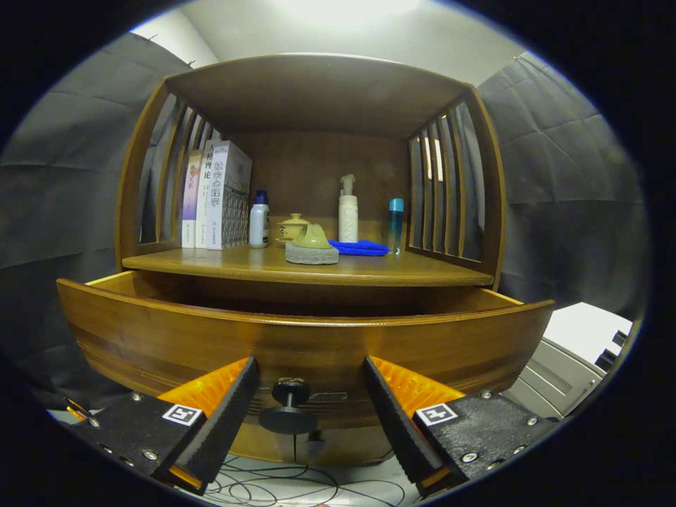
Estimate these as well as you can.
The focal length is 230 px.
which is nearer, point (x=147, y=401) or the pump bottle seen at (x=348, y=210)
Answer in a sentence. Point (x=147, y=401) sits closer.
Please compute the straight-line distance between the slim blue bottle seen at (x=394, y=224) and the grey stone holder seen at (x=312, y=252). Use cm. Tell me briefly. Close to 27 cm.
How far is the blue cloth seen at (x=360, y=247) from me, looking through this camera (cm)? Tell me briefly. Estimated at 44 cm.
Is the camera closer to the countertop stand books seen at (x=215, y=197) than to the blue cap seen at (x=260, y=198)? Yes or no? Yes.
how far apart the pump bottle seen at (x=348, y=210) and the countertop stand books seen at (x=215, y=197)
Use cm. Tell me briefly. Around 28 cm, point to point.
